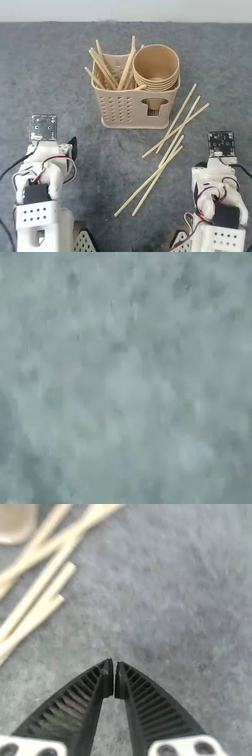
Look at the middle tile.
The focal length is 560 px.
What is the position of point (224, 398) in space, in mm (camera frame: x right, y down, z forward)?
(35, 7, 196)

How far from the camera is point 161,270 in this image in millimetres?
230

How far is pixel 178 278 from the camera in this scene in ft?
0.74

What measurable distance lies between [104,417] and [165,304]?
54 mm

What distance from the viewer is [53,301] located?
228 mm

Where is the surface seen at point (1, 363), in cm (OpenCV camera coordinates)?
(-4.7, -0.5, 21.5)

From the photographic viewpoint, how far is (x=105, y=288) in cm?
22.9

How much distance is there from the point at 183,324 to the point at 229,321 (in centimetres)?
1.7

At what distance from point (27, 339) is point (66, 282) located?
30mm

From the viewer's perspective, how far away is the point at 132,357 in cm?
21.0

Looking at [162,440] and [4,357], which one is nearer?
[162,440]

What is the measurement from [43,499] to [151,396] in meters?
0.05

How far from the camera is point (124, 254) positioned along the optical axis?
237 millimetres

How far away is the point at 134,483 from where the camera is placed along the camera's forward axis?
0.18m

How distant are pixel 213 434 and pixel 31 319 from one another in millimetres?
87

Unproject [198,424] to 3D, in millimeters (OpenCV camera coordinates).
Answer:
(25, 16, 192)

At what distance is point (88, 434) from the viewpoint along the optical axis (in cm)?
19.5

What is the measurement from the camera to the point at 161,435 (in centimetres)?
19.1
